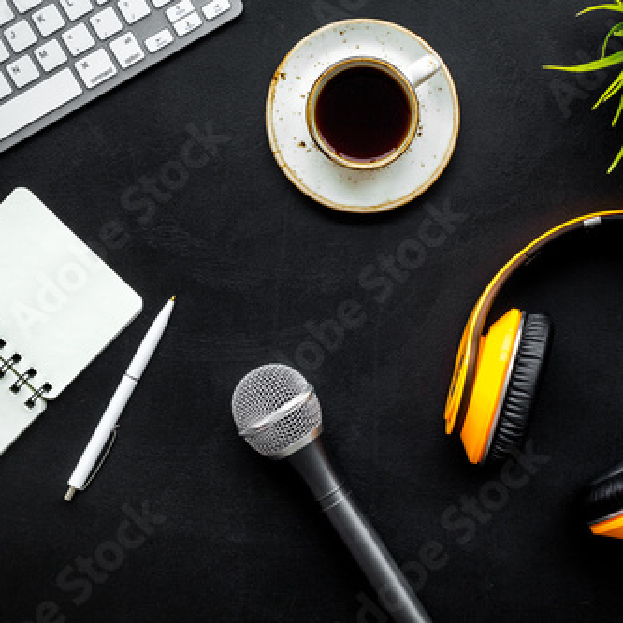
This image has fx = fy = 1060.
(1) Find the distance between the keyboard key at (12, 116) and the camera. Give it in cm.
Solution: 64 cm
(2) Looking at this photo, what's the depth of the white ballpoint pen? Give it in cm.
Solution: 66 cm
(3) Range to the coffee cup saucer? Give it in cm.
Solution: 64 cm
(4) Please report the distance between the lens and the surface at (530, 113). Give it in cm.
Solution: 66 cm
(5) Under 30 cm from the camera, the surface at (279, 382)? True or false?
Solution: false
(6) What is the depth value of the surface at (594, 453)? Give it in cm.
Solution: 67 cm
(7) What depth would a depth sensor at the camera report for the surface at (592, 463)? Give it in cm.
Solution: 67 cm
